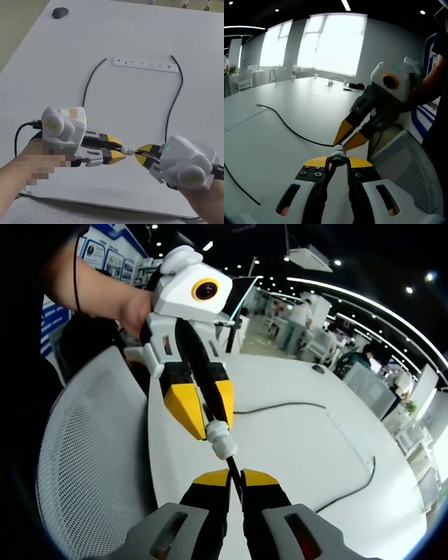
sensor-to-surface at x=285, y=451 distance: 0.3 metres
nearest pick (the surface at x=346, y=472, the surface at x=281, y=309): The surface at x=346, y=472
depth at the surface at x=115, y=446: 0.2 metres
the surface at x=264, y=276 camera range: 4.2 metres
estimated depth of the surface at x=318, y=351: 2.5 metres
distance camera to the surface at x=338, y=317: 2.4 metres
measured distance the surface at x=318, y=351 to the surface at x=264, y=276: 4.3 metres
